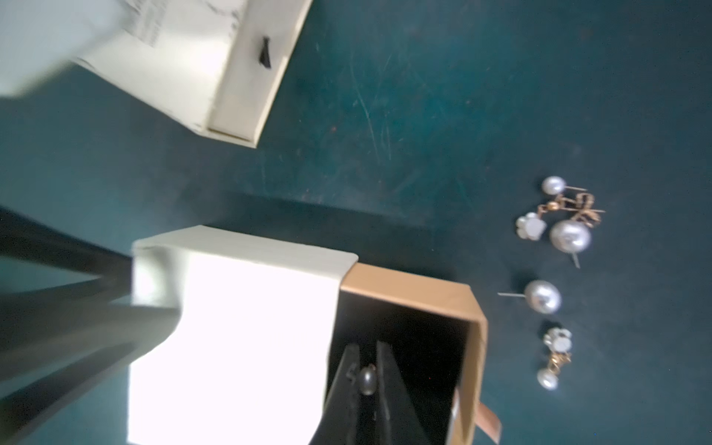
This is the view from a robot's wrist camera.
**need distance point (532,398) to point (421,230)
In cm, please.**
9.4cm

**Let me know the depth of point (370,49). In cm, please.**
11.4cm

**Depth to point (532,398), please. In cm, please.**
12.2cm

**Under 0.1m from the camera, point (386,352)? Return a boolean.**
True

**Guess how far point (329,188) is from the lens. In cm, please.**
12.9cm

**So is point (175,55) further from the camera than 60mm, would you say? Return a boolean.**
True

